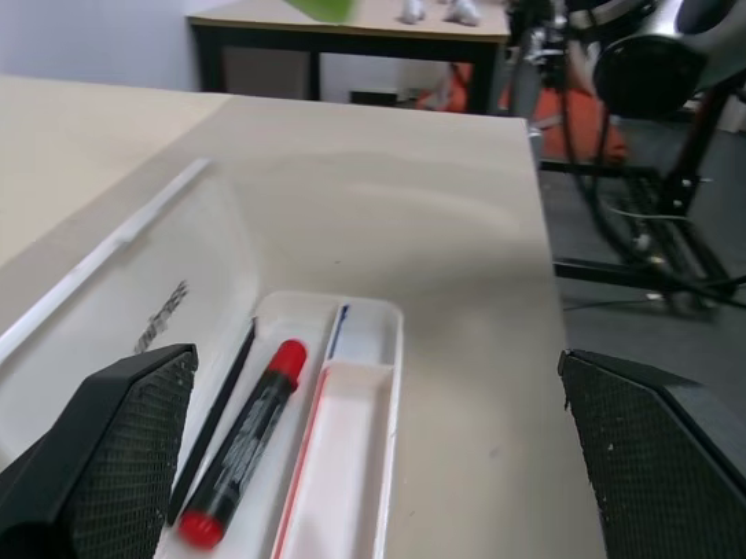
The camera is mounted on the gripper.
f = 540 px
The distance between the lens and the red marker is 0.20 m.
